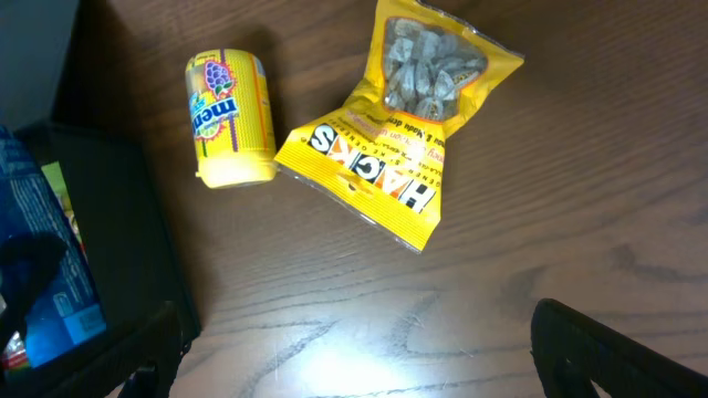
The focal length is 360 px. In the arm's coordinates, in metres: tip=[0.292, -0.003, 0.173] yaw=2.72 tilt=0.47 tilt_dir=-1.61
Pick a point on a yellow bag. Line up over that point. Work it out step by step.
Yellow bag: pixel (367, 153)
Where the gripper would land: (396, 244)
Error right in the image ≈ -0.014 m
Error up in the image ≈ 0.064 m
Image right, in the arm's axes = (cos(yaw), sin(yaw)) = (cos(2.72), sin(2.72)) = (-0.912, 0.409)
Image up, in the arm's axes = (-sin(yaw), cos(yaw)) = (-0.409, -0.912)
Move = error right * image right + error up * image up = -0.014 * (-0.912, 0.409) + 0.064 * (-0.409, -0.912) = (-0.013, -0.064) m
Target = tip + move = (0.292, -0.003) + (-0.013, -0.064) = (0.279, -0.067) m
Length of the move = sqrt((-0.013)^2 + (-0.064)^2) = 0.065 m
Lined up before moving (within 0.02 m)? 0.065 >= 0.02, so no
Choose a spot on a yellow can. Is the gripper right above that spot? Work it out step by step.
Yellow can: pixel (227, 90)
Where the gripper would land: (396, 244)
Error right in the image ≈ -0.110 m
Error up in the image ≈ 0.108 m
Image right, in the arm's axes = (cos(yaw), sin(yaw)) = (cos(2.72), sin(2.72)) = (-0.912, 0.409)
Image up, in the arm's axes = (-sin(yaw), cos(yaw)) = (-0.409, -0.912)
Move = error right * image right + error up * image up = -0.110 * (-0.912, 0.409) + 0.108 * (-0.409, -0.912) = (0.056, -0.143) m
Target = tip + move = (0.292, -0.003) + (0.056, -0.143) = (0.348, -0.146) m
Length of the move = sqrt(0.056^2 + (-0.143)^2) = 0.154 m
Lined up (within 0.02 m)? 0.154 >= 0.02, so no
